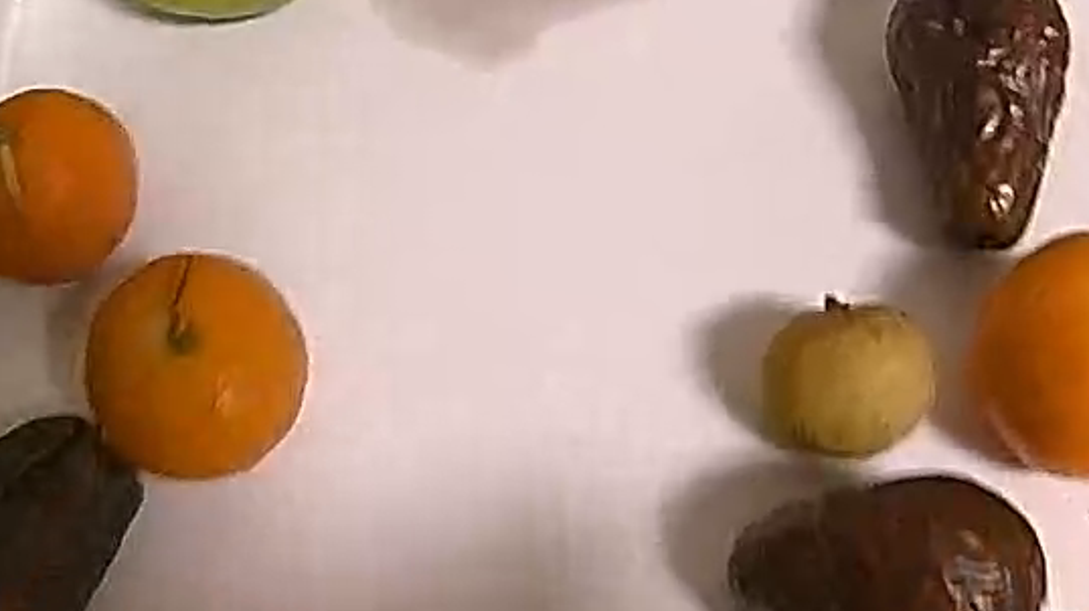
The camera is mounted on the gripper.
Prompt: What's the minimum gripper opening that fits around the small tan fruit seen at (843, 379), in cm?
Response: 2.6 cm

